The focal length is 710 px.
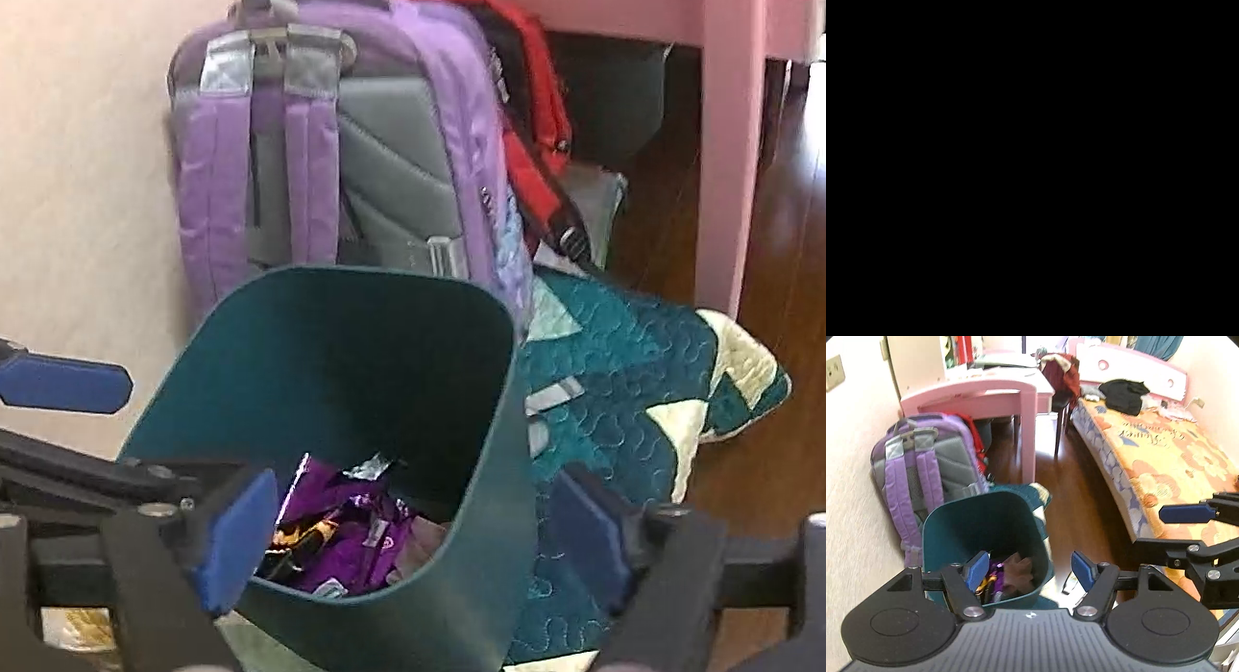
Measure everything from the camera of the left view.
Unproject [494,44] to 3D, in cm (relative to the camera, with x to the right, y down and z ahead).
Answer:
(8.4, -30.4, 69.7)

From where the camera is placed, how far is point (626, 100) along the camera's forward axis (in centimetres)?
108.5

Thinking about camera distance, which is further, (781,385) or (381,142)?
(781,385)

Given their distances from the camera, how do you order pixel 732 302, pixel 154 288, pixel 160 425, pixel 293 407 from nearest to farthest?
pixel 160 425, pixel 293 407, pixel 154 288, pixel 732 302

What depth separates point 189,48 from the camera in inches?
22.97

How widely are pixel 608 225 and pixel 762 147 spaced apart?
0.731m

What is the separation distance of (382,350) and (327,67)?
22.3 cm

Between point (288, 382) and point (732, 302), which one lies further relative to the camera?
point (732, 302)

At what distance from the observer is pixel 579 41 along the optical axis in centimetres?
99.1

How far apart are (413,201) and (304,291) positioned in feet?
0.401

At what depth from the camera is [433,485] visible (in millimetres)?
615

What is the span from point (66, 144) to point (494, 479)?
0.492 metres

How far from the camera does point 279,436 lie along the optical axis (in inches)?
22.29

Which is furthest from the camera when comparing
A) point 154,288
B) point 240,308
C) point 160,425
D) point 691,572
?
point 154,288

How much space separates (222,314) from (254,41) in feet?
0.761

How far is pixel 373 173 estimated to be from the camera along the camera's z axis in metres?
0.563

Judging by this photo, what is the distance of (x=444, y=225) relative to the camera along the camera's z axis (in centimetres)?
57.7

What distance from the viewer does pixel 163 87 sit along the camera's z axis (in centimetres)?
66.1

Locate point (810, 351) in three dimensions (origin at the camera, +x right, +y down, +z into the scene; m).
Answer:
(0.706, 0.034, 1.129)

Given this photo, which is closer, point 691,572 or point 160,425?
point 691,572

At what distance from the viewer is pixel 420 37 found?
51.5 cm

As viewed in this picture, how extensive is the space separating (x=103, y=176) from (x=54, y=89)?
10.4 cm

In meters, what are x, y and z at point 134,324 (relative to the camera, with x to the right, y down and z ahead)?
(-0.295, -0.011, 0.717)
